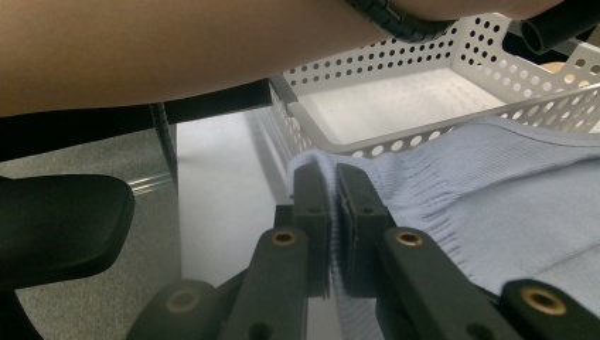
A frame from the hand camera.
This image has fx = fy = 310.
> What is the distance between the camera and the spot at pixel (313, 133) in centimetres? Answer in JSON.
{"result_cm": 20.8}
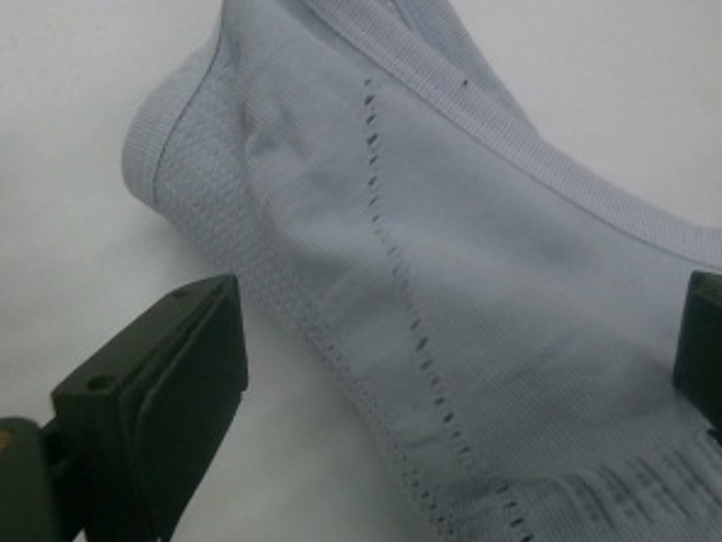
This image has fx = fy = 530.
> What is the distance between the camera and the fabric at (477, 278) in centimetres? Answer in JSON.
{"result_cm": 11.3}
